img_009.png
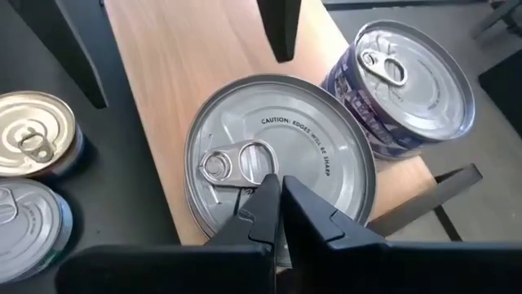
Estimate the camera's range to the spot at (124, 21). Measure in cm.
16.2 cm

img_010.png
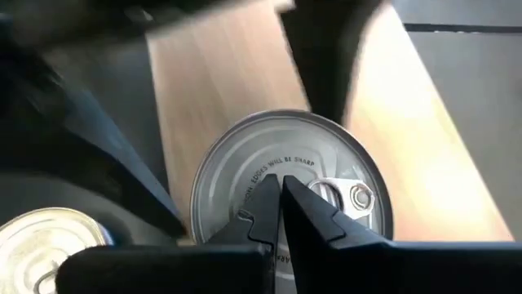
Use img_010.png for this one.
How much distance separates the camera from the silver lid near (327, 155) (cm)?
11.4 cm

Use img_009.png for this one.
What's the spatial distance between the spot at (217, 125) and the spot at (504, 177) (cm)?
200.9 cm

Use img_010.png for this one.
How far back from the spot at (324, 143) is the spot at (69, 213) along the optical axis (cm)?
8.4 cm

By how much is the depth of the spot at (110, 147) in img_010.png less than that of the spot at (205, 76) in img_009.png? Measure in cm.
7.3 cm

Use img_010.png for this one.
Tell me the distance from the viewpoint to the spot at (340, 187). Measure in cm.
10.9 cm

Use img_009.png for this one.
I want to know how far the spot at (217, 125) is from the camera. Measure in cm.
11.6 cm

